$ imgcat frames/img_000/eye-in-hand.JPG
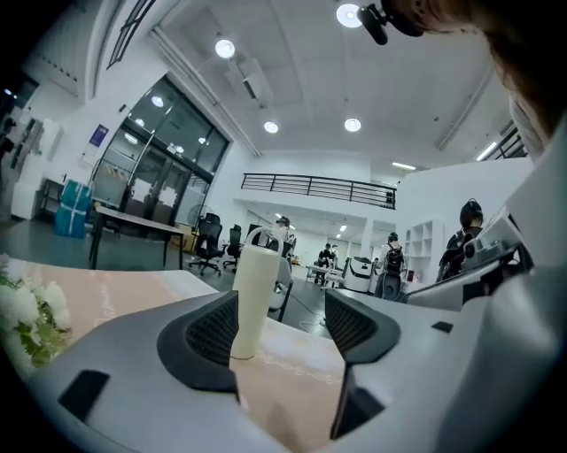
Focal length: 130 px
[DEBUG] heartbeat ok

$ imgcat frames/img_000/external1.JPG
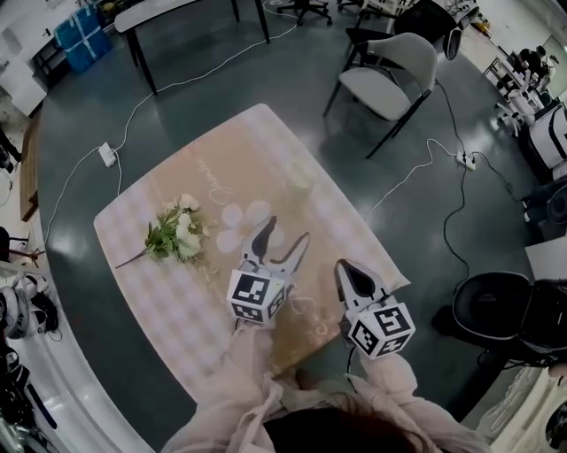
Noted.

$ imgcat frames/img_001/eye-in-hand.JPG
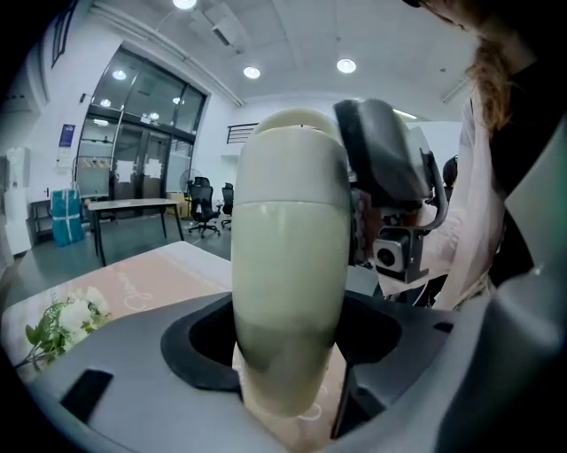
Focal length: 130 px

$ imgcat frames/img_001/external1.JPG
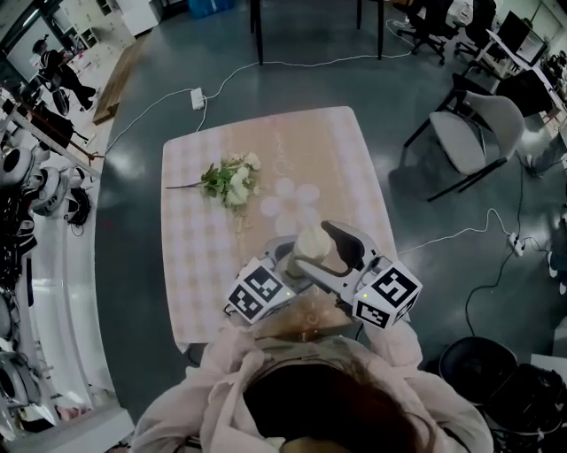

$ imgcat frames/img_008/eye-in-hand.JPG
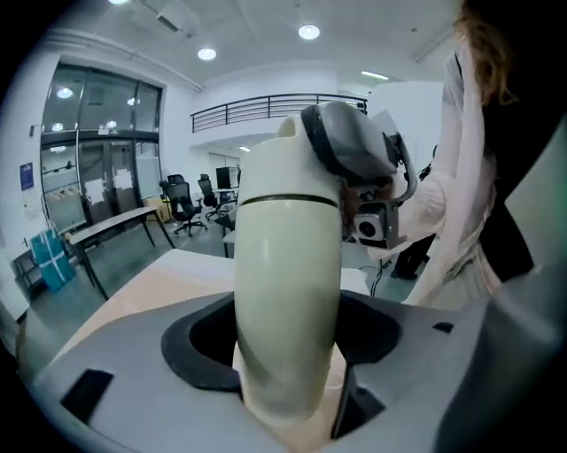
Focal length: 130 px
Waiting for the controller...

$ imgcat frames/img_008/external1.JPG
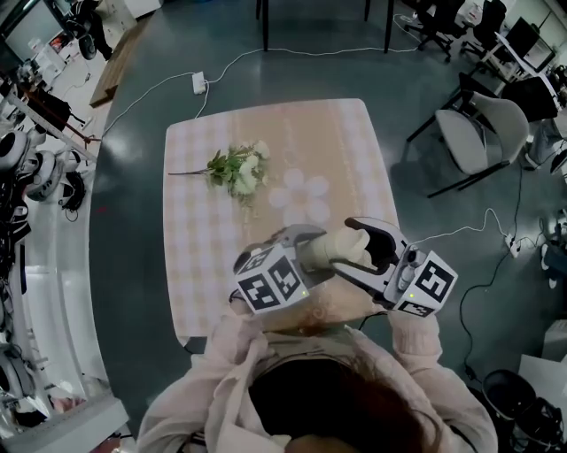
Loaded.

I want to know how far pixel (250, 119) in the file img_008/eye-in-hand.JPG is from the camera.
I'd say 3.52 meters.
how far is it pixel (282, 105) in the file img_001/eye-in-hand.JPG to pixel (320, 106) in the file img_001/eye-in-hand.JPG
Around 1.37 meters, point to point.
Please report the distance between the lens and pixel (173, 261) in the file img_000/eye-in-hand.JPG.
2.19 meters.
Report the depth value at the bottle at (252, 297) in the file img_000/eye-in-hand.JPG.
It's 0.19 meters away.
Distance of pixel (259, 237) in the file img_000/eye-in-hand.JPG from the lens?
About 2.96 meters.
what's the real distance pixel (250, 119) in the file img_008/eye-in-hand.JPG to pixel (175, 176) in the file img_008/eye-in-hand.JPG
Looks like 3.14 meters.
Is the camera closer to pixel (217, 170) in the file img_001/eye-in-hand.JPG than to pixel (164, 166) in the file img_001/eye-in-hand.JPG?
no
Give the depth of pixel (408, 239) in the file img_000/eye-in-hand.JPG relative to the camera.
It's 2.26 meters away.
